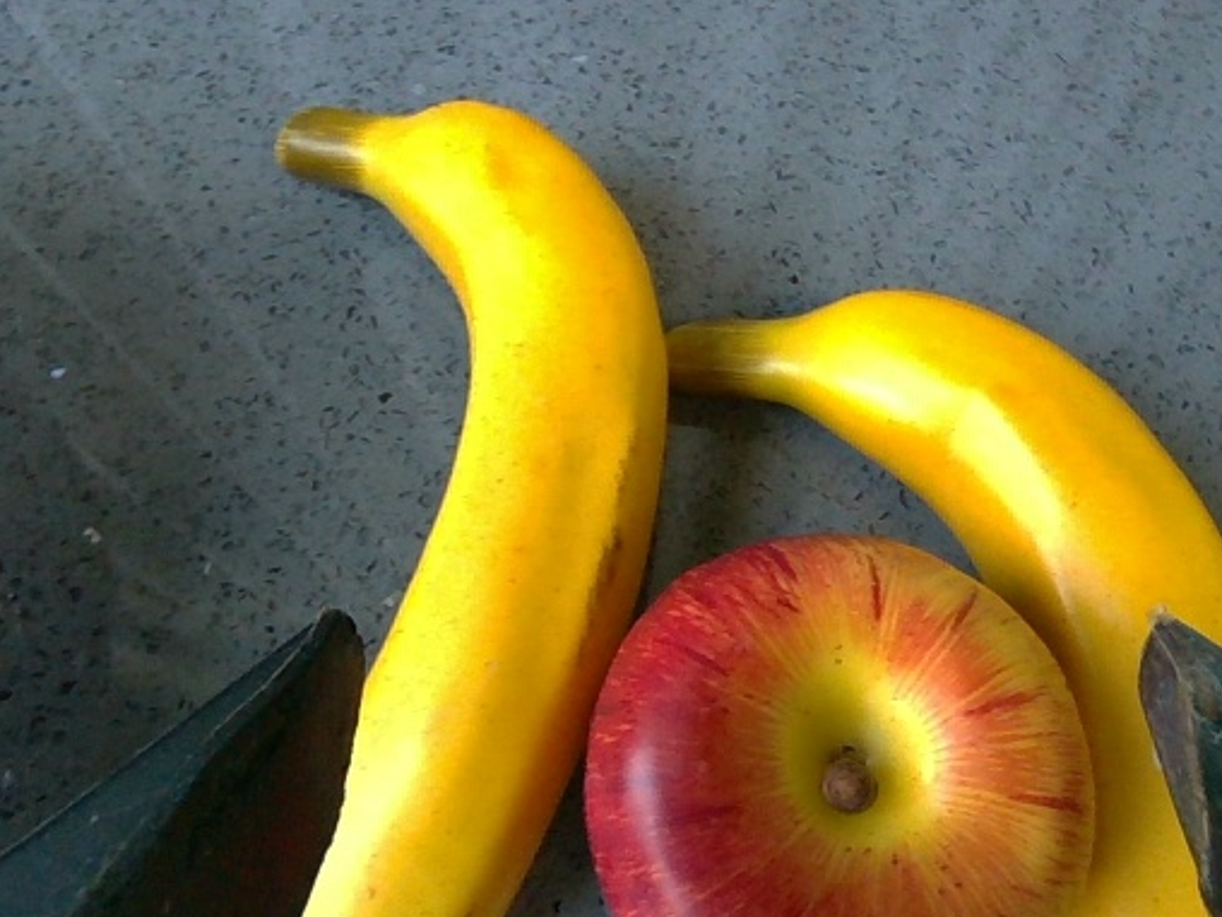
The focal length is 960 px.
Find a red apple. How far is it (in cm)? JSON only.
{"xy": [843, 773], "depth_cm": 12.3}
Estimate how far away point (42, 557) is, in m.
0.199
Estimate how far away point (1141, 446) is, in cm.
17.3
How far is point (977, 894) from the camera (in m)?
0.116
